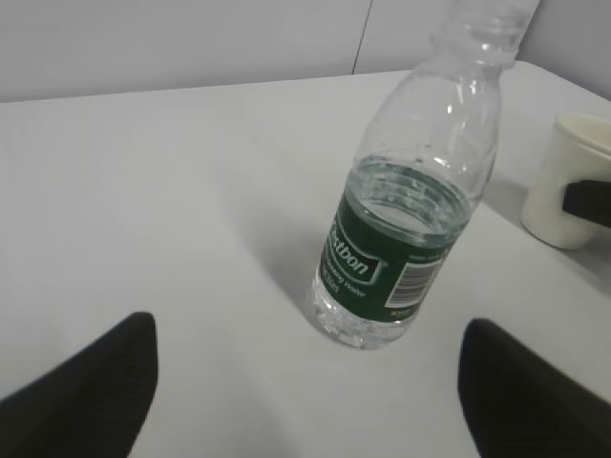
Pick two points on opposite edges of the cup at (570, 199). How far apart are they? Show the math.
True span ≈ 9.6 cm
Edge pixels: (554, 245), (601, 119)
Span in the image = √((601 − 554)² + (245 − 119)²) = 134 px
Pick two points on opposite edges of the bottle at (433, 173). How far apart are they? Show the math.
True span ≈ 5.9 cm
Edge pixels: (359, 146), (483, 192)
Span in the image = √((483 − 359)² + (192 − 146)²) = 132 px
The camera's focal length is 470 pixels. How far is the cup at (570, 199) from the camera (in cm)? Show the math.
Depth = focal length × true span / span in the image = 470 × 9.6 / 134 = 33.7 cm
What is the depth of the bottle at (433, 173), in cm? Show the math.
Depth = focal length × true span / span in the image = 470 × 5.9 / 132 = 21.0 cm
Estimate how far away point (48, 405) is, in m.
0.076
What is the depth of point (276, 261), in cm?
28.7
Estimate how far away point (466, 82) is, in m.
0.185
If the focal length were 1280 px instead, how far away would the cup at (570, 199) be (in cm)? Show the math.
Depth = focal length × true span / span in the image = 1280 × 9.6 / 134 = 91.7 cm
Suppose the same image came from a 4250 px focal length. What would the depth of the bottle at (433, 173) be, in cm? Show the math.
Depth = focal length × true span / span in the image = 4250 × 5.9 / 132 = 190.0 cm
